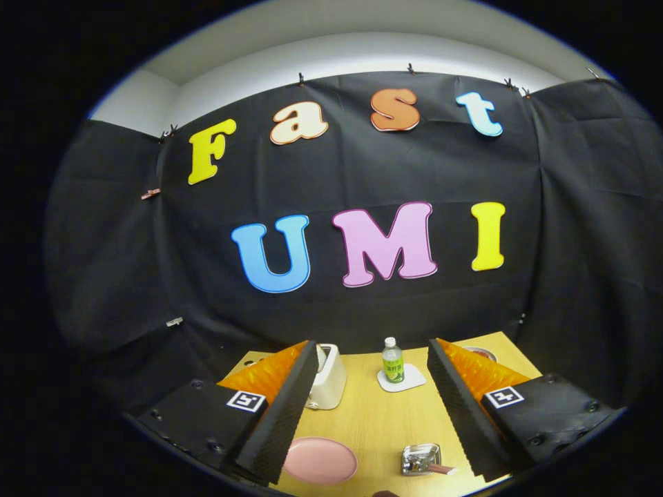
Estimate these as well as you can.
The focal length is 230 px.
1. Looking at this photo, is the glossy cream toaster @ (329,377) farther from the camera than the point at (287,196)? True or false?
false
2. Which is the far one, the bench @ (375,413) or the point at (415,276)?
point at (415,276)
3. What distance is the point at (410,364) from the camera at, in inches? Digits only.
25.1
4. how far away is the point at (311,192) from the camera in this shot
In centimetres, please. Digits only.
78.0
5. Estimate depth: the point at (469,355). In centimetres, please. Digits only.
9.8
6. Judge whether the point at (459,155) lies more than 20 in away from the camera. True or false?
true
